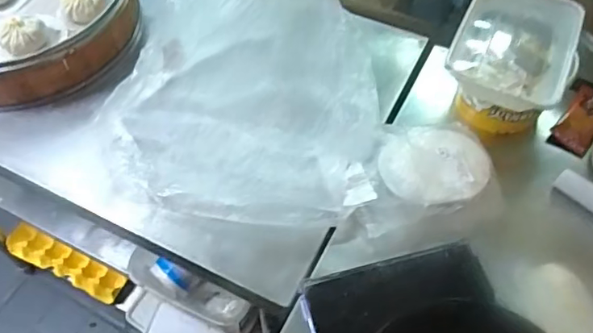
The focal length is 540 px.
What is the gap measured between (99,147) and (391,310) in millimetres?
343

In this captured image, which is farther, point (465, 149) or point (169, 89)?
point (169, 89)

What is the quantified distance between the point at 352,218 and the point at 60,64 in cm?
37.0

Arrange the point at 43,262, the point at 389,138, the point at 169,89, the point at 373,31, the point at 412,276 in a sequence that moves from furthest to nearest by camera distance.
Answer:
the point at 43,262
the point at 373,31
the point at 169,89
the point at 389,138
the point at 412,276

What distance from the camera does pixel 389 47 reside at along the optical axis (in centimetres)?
70.6

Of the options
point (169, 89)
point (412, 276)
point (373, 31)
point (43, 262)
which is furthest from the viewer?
point (43, 262)

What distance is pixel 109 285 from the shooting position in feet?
3.697

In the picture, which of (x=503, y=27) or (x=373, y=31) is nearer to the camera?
(x=503, y=27)

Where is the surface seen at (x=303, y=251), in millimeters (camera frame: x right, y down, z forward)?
(7, 82, 518)

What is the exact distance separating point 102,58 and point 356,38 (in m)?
0.304

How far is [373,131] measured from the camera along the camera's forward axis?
1.871 ft

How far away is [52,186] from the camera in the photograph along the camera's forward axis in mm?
566

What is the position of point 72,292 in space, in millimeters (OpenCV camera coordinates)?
(-544, 305, 1303)

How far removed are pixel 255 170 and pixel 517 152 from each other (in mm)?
283

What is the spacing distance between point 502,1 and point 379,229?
28.7 centimetres

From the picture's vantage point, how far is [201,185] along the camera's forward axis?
55.5 centimetres

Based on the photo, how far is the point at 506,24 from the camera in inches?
22.60

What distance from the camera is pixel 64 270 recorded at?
1.146 meters

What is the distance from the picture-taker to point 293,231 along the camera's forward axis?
525 millimetres

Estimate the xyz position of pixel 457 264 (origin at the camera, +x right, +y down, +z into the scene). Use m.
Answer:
(0.144, 0.088, 0.487)

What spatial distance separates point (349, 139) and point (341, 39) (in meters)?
0.118

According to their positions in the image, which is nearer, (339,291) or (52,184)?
(339,291)

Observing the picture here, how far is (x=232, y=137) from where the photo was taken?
597 mm
